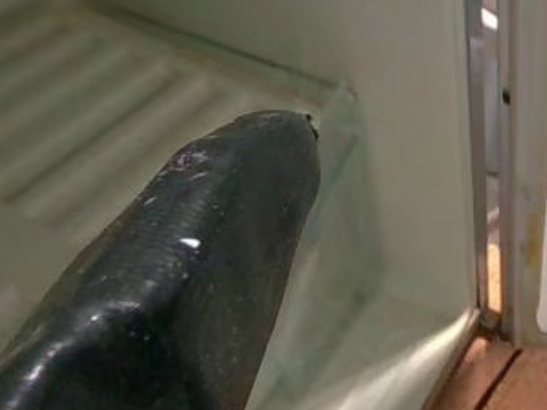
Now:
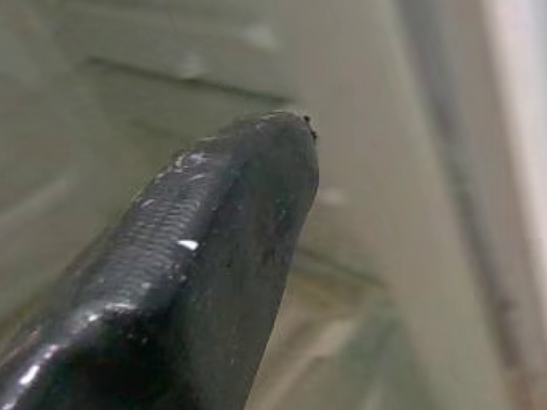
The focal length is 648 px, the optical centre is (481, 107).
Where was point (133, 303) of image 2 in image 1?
on the gripper
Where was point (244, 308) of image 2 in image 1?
on the gripper
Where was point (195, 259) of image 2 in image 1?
on the gripper
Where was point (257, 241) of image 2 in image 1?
on the gripper
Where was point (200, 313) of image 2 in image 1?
on the gripper
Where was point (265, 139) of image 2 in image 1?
on the gripper
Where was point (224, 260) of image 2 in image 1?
on the gripper
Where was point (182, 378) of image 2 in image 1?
on the gripper
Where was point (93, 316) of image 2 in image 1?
on the gripper
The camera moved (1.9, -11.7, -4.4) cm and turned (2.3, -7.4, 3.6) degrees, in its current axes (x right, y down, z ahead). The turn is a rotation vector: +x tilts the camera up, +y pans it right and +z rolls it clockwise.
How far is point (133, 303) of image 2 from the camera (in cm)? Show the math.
In image 1: it moves with the camera, so can't triangulate
Estimated depth: about 5.7 cm
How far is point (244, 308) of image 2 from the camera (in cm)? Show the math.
In image 1: it moves with the camera, so can't triangulate
Estimated depth: about 7.5 cm
